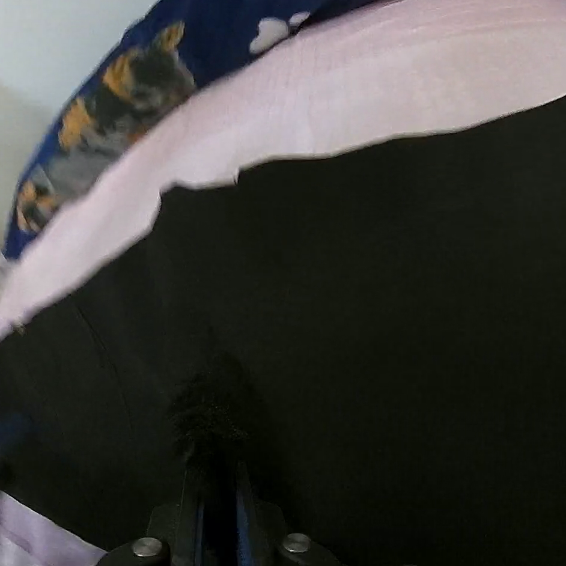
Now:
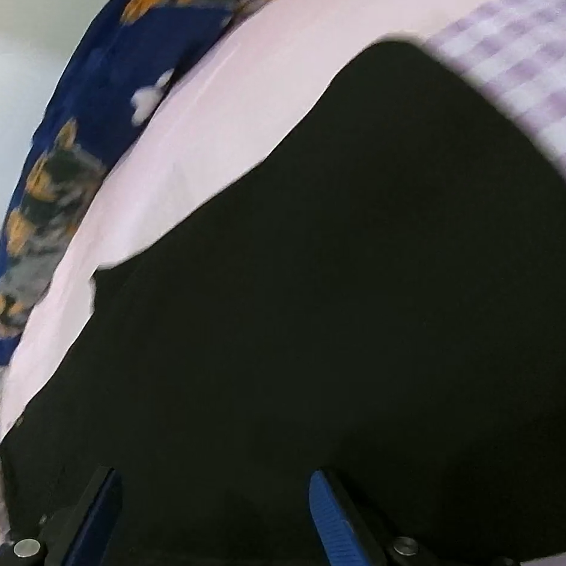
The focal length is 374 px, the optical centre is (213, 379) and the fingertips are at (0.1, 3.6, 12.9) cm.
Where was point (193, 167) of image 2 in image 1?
[310, 115]
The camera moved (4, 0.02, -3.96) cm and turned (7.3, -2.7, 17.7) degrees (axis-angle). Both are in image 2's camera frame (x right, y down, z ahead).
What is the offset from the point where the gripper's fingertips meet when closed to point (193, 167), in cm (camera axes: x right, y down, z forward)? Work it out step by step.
In image 1: (310, 115)
Lens distortion: too large to triangulate
Depth ≈ 24.4 cm
Right of the camera ≈ -1.5 cm
Down from the camera ≈ -15.7 cm
From the fingertips = (right, down, depth) - fingertips = (-1.5, -15.7, 24.4) - (0.1, 3.6, 12.9) = (-1.6, -19.3, 11.5) cm
Would the fingertips close on that exact spot? no
